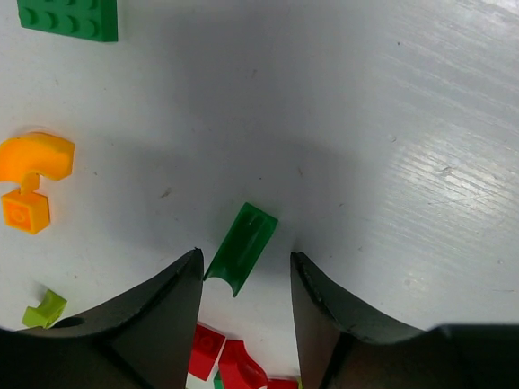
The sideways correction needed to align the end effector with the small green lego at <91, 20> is 2 in left.
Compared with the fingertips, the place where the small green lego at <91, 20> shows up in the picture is higher.
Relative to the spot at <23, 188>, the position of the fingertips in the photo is lower.
